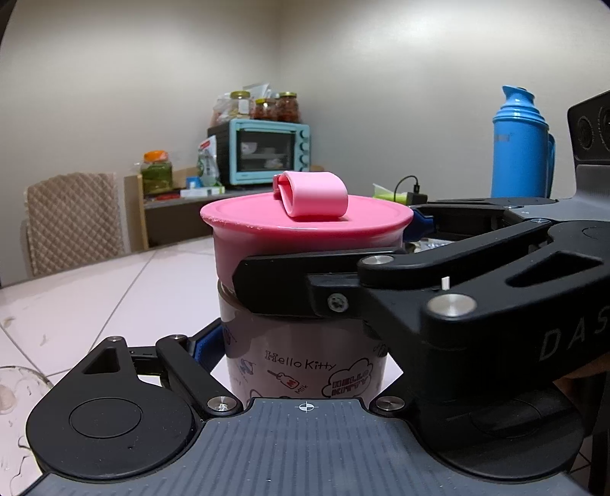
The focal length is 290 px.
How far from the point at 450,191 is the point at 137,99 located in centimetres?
141.9

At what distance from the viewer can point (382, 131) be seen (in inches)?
44.36

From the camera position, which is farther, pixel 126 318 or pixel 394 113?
pixel 394 113

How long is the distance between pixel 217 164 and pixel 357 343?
1.291 metres

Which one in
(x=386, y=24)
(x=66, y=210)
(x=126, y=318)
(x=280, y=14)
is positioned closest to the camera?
(x=126, y=318)

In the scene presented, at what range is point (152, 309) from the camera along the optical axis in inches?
12.48

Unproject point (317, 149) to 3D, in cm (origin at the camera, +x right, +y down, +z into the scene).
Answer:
(4.4, -52.3, 140.1)

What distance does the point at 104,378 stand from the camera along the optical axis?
0.061 meters

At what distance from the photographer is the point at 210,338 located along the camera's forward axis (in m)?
0.108

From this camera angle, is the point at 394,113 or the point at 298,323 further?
the point at 394,113

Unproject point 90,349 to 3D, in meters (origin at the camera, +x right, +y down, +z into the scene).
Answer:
(-0.226, 0.100, 0.220)

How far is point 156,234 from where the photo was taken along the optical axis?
1173mm

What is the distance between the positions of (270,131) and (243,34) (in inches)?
28.13

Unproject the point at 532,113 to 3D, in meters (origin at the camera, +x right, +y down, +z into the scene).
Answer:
(0.422, -0.260, 0.367)

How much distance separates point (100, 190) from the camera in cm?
92.0

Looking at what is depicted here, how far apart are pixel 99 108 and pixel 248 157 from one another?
30.04 inches

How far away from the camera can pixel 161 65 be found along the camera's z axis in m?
1.032

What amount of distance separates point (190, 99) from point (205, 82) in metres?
0.130

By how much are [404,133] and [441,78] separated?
291mm

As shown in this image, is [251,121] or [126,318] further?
[251,121]

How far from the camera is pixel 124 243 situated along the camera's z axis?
3.678ft

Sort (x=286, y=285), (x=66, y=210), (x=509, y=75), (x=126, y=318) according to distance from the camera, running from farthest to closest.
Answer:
1. (x=66, y=210)
2. (x=509, y=75)
3. (x=126, y=318)
4. (x=286, y=285)

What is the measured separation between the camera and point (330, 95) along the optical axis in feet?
4.151
